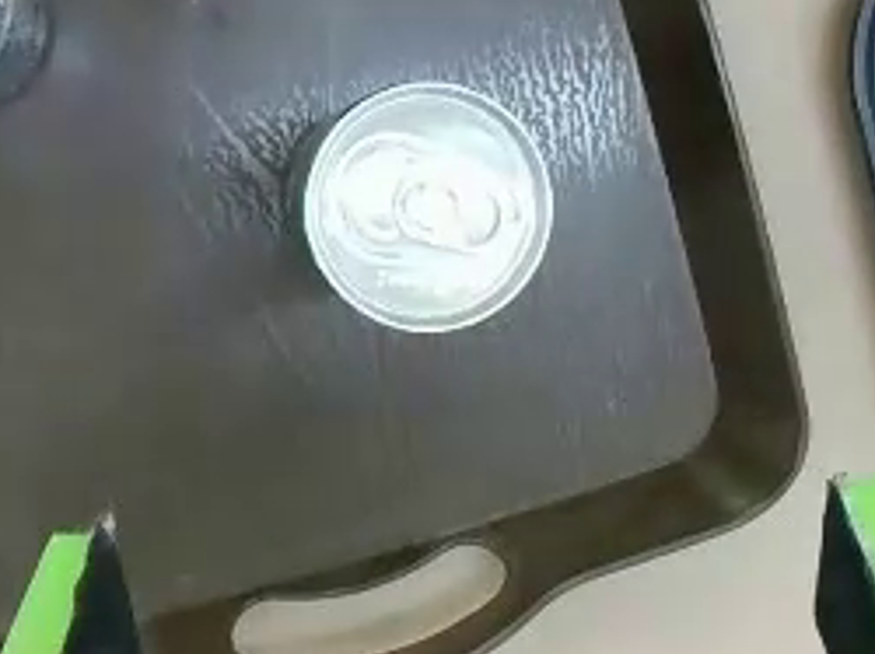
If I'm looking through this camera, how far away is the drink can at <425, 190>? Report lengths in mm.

260

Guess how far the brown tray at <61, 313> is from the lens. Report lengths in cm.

36.9

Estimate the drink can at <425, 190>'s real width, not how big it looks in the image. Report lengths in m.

0.050

